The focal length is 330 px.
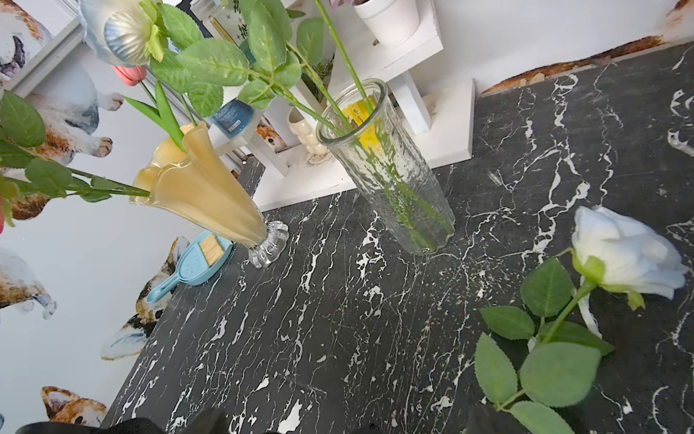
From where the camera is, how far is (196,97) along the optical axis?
0.35m

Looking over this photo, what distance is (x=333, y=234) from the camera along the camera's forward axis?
1.799 feet

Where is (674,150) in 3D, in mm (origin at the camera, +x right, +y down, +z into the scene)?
(319, -60, 326)

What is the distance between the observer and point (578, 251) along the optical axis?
280 mm

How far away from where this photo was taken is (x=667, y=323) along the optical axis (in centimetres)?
25.7

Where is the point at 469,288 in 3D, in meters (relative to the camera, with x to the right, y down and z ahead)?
(0.135, 0.075, 0.365)

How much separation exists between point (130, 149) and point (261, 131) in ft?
0.99

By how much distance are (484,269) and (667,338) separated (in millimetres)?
152

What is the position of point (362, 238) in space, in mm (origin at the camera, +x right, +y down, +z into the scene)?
(23, 32, 505)

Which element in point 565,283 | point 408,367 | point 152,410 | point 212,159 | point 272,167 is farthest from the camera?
point 272,167

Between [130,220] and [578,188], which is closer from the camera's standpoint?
[578,188]

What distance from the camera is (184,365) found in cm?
58.1

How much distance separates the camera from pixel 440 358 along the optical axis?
34.0 cm

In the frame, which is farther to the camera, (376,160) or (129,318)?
(129,318)

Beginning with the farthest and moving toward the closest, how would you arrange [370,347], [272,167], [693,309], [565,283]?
[272,167], [370,347], [565,283], [693,309]

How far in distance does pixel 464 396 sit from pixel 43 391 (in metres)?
0.78

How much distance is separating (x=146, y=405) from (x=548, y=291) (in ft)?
2.15

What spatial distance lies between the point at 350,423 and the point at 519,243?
0.26 m

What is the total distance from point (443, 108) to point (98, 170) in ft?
2.36

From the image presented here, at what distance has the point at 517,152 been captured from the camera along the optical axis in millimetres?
430

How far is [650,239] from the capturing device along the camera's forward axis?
0.825 feet

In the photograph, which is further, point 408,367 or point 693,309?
point 408,367

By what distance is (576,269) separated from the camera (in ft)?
0.94
